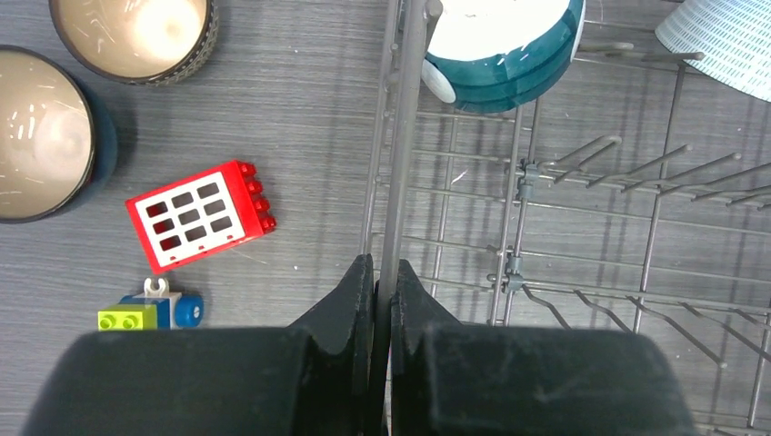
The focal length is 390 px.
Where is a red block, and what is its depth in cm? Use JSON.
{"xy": [205, 213], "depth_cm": 31.0}
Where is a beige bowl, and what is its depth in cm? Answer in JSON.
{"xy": [140, 40], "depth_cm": 31.8}
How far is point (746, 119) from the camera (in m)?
0.341
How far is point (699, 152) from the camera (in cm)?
34.3
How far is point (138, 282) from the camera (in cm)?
34.5
